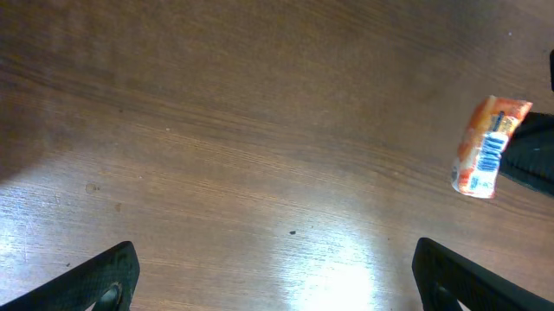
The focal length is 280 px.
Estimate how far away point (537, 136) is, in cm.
21.8
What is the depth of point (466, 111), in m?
0.40
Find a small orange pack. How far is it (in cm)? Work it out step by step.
Position in the image: (500, 112)
Edges: (465, 194), (506, 98)
Size in pixels = sqrt((506 - 465)^2 + (194 - 98)^2) = 104 px
Real size: about 7.5 cm
Distance = focal length * real size / size in pixels = 280 * 7.5 / 104 = 20.2 cm
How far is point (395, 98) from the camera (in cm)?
36.9
